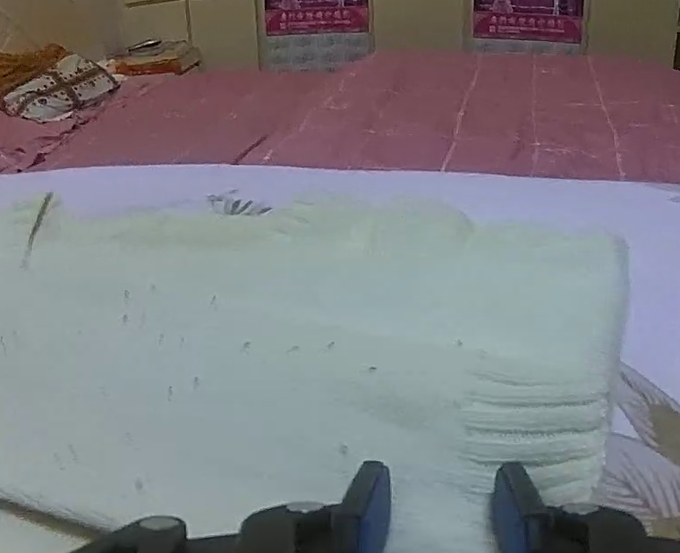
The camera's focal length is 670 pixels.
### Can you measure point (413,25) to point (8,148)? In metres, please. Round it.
It's about 1.43 metres.

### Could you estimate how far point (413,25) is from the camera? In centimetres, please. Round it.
The depth is 223 centimetres.

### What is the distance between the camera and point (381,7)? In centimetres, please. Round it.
Point (381,7) sits about 221 centimetres away.

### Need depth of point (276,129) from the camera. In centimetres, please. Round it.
Point (276,129) sits about 135 centimetres away.

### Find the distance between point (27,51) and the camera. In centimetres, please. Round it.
That's 177 centimetres.

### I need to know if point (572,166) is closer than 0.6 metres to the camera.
No

